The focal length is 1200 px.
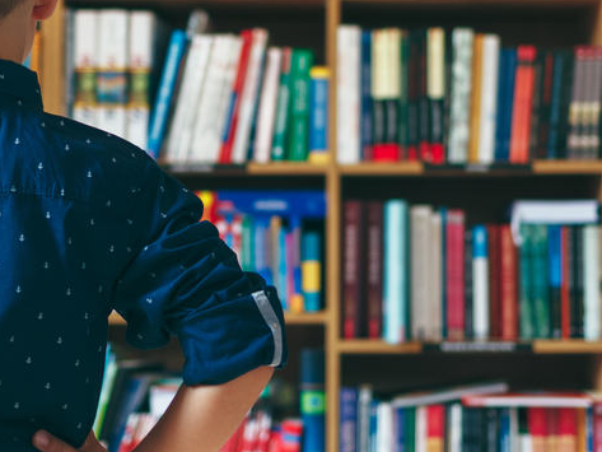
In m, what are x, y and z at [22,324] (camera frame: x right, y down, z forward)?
(-0.20, 0.07, 0.88)

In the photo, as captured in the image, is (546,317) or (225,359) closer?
(225,359)

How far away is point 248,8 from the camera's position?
2770mm

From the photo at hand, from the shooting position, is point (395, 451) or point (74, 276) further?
point (395, 451)

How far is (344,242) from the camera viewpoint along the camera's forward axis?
258 centimetres

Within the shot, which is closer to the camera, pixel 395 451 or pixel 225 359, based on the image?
pixel 225 359

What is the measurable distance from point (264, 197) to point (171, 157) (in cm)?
22

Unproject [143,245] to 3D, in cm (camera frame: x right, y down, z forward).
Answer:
(-12, 1, 93)

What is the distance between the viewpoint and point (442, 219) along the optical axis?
2.58 m

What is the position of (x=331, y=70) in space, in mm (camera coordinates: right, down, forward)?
(66, -336, 2573)

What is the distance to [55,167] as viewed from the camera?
2.95ft

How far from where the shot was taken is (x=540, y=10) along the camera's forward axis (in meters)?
2.81

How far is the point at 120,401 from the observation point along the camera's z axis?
262 cm

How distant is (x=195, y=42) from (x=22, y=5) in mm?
1648

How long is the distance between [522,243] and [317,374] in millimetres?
522

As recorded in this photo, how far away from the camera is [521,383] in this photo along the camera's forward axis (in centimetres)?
288

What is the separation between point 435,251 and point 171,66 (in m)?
0.70

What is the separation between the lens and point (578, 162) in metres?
2.56

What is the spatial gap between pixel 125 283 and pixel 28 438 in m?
0.14

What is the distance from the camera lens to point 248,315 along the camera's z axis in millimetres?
920

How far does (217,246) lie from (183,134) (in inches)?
66.2
